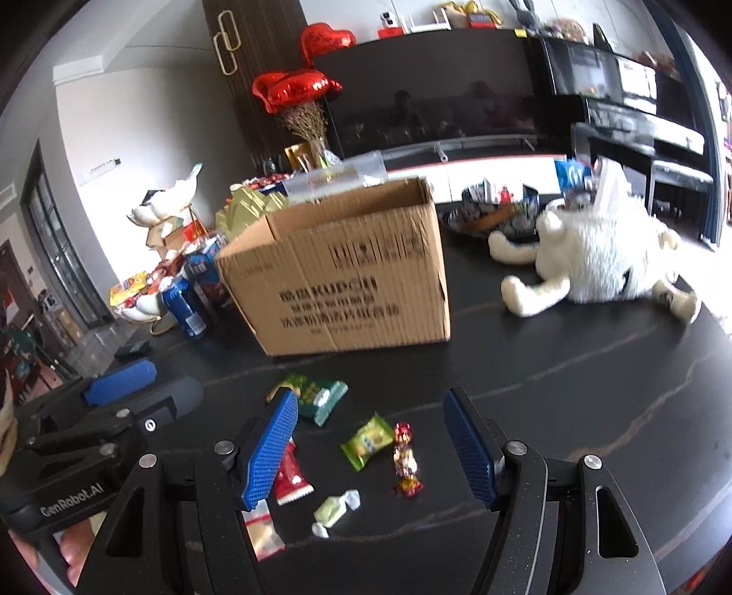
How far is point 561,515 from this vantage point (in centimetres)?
5.6

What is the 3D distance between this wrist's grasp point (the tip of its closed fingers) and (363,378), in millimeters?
171

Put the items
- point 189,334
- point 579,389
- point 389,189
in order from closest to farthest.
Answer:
point 579,389
point 389,189
point 189,334

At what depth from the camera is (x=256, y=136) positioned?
4.913ft

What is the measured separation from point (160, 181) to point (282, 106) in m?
1.657

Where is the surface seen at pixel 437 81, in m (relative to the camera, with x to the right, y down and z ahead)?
(0.361, -1.267, 1.107)

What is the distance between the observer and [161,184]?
1.881 metres

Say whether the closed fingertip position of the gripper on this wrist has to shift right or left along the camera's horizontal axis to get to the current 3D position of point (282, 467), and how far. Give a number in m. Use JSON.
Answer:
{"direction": "left", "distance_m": 0.078}

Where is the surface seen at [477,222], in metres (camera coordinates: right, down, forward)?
(0.178, -0.154, 0.428)

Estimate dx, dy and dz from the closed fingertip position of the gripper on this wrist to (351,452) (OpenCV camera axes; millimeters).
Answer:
(-18, 84, 96)

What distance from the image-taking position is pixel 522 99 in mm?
1070

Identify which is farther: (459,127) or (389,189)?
(459,127)

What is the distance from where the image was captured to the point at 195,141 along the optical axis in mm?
2207

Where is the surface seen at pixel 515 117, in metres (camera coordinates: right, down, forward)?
(0.828, -1.129, 1.159)

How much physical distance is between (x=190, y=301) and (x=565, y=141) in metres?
1.715

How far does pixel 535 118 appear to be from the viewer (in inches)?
44.36

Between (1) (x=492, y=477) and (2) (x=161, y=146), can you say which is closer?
(1) (x=492, y=477)

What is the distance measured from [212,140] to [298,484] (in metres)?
3.606

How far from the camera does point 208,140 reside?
2393 mm

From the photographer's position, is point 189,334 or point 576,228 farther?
point 189,334

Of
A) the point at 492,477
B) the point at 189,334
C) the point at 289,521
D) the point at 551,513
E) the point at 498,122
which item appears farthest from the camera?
the point at 498,122

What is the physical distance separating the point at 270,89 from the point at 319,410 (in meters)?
1.562

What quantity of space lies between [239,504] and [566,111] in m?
1.683

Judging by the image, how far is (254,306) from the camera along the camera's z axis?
0.294m

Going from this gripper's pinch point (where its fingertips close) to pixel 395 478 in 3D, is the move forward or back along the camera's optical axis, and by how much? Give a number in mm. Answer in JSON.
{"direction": "forward", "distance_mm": 74}

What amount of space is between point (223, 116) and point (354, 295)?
3861mm

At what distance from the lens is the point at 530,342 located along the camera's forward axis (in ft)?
0.886
